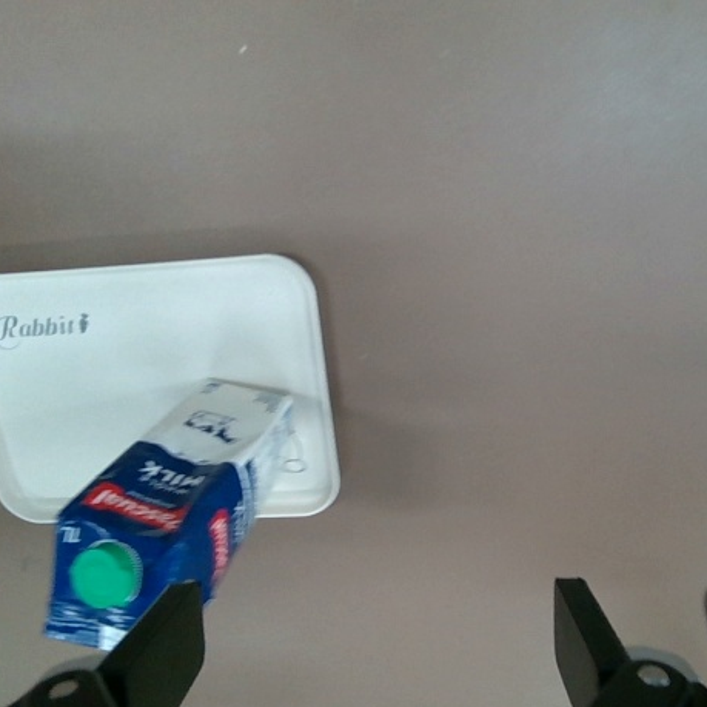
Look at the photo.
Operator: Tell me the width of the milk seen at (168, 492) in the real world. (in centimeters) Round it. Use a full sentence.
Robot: For the milk seen at (168, 492), the width is 9 centimeters.
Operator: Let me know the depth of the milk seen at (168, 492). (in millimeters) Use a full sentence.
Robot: The distance from the camera to the milk seen at (168, 492) is 342 millimeters.
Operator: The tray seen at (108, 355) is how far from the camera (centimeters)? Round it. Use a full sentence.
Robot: Along the camera's viewing axis, the tray seen at (108, 355) is 48 centimeters out.
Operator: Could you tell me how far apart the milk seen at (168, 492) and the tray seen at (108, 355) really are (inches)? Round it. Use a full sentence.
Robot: The Euclidean distance from the milk seen at (168, 492) to the tray seen at (108, 355) measures 8 inches.
